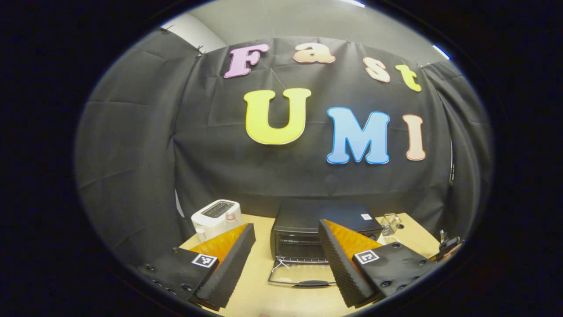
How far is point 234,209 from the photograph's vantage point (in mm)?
549

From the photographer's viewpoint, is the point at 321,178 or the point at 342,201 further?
the point at 321,178

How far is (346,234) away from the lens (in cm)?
10.3

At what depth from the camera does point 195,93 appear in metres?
0.71

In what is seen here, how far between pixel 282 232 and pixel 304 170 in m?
0.39

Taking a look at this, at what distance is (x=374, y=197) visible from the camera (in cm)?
63.1

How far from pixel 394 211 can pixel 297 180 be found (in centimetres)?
67.9

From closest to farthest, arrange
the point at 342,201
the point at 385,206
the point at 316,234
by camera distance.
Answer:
1. the point at 316,234
2. the point at 342,201
3. the point at 385,206

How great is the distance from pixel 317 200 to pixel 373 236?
0.972 feet

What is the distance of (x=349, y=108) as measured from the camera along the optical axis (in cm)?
62.5

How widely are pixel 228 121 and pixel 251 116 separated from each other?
13.7cm

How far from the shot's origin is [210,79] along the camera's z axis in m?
0.72

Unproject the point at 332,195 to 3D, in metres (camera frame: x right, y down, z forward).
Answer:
(0.264, 0.206, 0.677)

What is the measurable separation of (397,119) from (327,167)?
0.54 m

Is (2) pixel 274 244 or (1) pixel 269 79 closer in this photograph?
(2) pixel 274 244

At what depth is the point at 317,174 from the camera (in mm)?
678

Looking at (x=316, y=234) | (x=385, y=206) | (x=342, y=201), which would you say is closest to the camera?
(x=316, y=234)

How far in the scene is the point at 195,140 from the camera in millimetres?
727

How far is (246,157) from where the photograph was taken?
2.347 feet

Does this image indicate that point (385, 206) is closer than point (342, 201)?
No

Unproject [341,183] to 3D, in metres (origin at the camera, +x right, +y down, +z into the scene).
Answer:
(0.306, 0.133, 0.663)

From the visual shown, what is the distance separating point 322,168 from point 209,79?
98.3 centimetres

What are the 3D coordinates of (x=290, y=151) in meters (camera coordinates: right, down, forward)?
(0.042, -0.053, 0.682)
